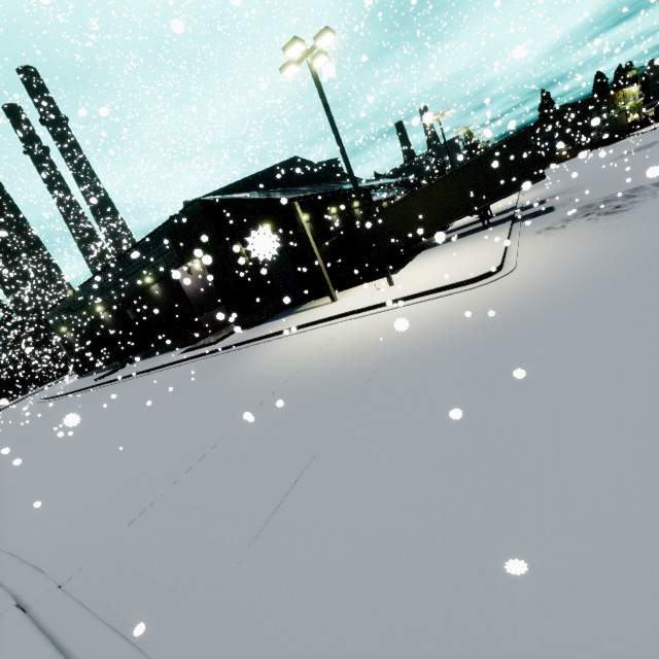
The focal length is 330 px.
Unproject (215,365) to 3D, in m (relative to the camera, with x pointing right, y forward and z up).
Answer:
(-5.39, 15.60, -1.68)

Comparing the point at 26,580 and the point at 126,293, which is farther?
the point at 126,293

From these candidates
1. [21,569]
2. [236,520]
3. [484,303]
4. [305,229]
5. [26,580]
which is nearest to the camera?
[236,520]

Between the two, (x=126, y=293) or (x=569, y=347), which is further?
(x=126, y=293)

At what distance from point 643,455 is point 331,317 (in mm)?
11440

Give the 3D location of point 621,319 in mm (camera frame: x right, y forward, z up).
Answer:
(4935, 5570, 165)

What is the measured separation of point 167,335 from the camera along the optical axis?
85.1 ft

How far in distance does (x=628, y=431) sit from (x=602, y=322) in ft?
9.63

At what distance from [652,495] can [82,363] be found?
146ft

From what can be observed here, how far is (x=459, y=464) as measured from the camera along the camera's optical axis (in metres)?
4.02

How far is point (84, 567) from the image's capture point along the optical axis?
16.7 ft

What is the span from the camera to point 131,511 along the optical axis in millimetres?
6117

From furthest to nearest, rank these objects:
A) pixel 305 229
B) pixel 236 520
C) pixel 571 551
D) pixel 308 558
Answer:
pixel 305 229 > pixel 236 520 > pixel 308 558 > pixel 571 551

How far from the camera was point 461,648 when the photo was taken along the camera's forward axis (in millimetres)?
2416

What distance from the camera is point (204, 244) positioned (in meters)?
19.6

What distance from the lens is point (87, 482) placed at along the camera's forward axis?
27.3 feet

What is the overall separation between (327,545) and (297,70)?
1630 centimetres

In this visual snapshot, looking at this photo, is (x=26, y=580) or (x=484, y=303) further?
(x=484, y=303)

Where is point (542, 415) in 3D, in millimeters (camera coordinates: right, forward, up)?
(2738, 4242, -1107)

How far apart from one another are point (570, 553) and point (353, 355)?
6.71 metres

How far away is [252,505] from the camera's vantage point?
488 cm

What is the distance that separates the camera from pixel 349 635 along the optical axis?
277 centimetres

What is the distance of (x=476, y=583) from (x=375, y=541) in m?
1.06
